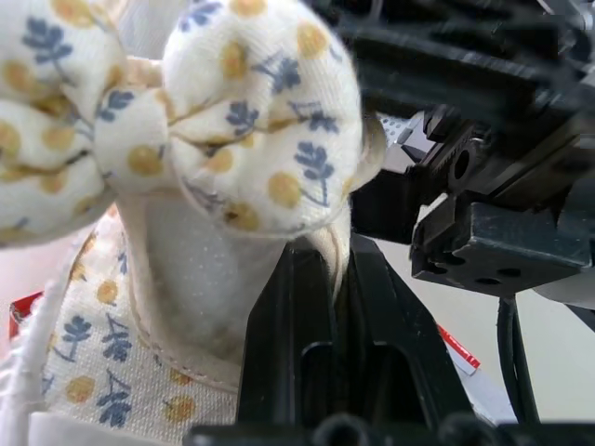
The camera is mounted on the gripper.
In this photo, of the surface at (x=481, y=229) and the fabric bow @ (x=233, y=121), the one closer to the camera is the fabric bow @ (x=233, y=121).
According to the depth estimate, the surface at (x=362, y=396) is 6.5 cm from the camera.
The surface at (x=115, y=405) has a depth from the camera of 8.5 cm.
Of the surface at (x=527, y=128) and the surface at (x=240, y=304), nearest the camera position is the surface at (x=527, y=128).
